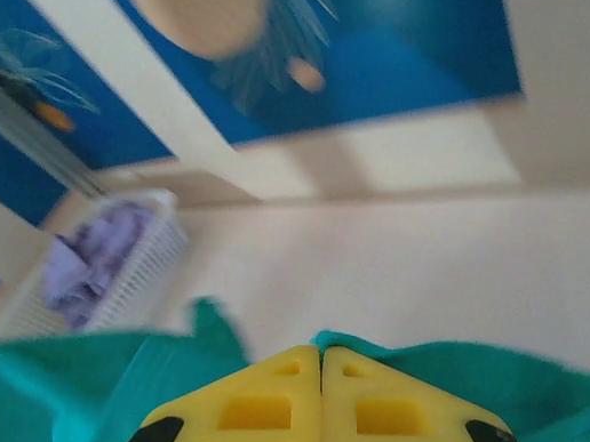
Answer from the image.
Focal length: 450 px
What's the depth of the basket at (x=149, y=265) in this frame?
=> Roughly 27.8 in from the viewpoint.
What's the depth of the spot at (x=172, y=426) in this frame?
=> Roughly 2.5 in from the viewpoint.
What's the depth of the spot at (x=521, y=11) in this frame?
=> Roughly 15.1 in from the viewpoint.
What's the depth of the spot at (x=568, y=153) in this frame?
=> Roughly 19.0 in from the viewpoint.
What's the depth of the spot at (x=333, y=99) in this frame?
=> Roughly 21.4 in from the viewpoint.
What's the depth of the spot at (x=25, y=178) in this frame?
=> Roughly 33.1 in from the viewpoint.
